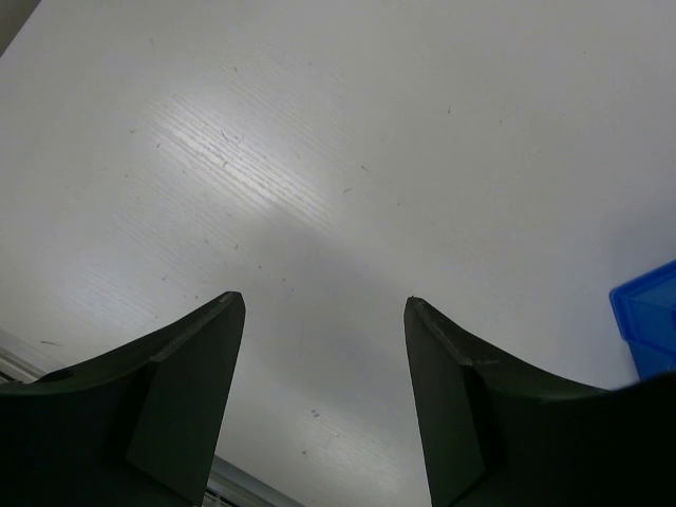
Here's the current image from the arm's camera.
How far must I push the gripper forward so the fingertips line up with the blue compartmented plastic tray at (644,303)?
around 5 inches
